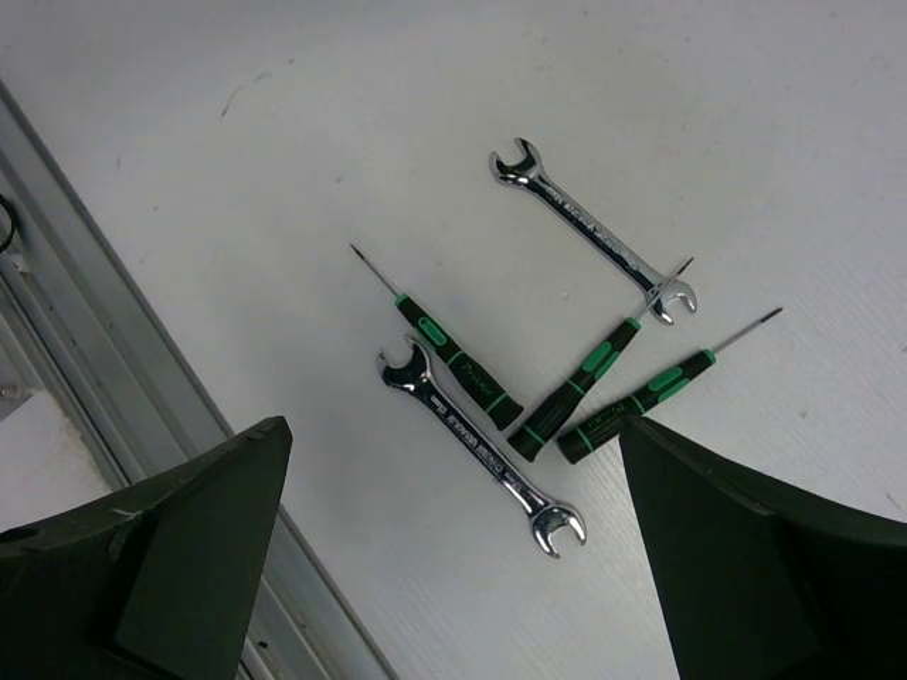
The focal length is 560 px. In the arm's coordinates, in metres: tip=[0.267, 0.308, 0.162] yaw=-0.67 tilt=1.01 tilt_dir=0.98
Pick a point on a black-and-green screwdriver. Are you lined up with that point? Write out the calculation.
Black-and-green screwdriver: at (605, 424)
Going straight down, the gripper lands at: (496, 432)
Gap right in the image ≈ 0.060 m
Gap up in the image ≈ 0.003 m
Image right, in the arm's axes = (cos(yaw), sin(yaw)) = (cos(-0.67), sin(-0.67)) = (0.784, -0.621)
Image up, in the arm's axes = (-sin(yaw), cos(yaw)) = (0.621, 0.784)
Move = gap right × image right + gap up × image up = 0.060 × (0.784, -0.621) + 0.003 × (0.621, 0.784) = (0.049, -0.035) m
New position = tip + move = (0.267, 0.308) + (0.049, -0.035) = (0.316, 0.273) m
Distance to move = √(0.049² + (-0.035)²) = 0.060 m
Lined up (within 0.02 m)? 0.060 ≥ 0.02, so no
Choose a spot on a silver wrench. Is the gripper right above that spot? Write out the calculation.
Silver wrench: at (549, 513)
Going straight down, the gripper lands at: (496, 432)
Gap right in the image ≈ 0.028 m
Gap up in the image ≈ -0.045 m
Image right, in the arm's axes = (cos(yaw), sin(yaw)) = (cos(-0.67), sin(-0.67)) = (0.784, -0.621)
Image up, in the arm's axes = (-sin(yaw), cos(yaw)) = (0.621, 0.784)
Move = gap right × image right + gap up × image up = 0.028 × (0.784, -0.621) + (-0.045) × (0.621, 0.784) = (-0.006, -0.053) m
New position = tip + move = (0.267, 0.308) + (-0.006, -0.053) = (0.261, 0.255) m
Distance to move = √((-0.006)² + (-0.053)²) = 0.053 m
Lined up (within 0.02 m)? 0.053 ≥ 0.02, so no
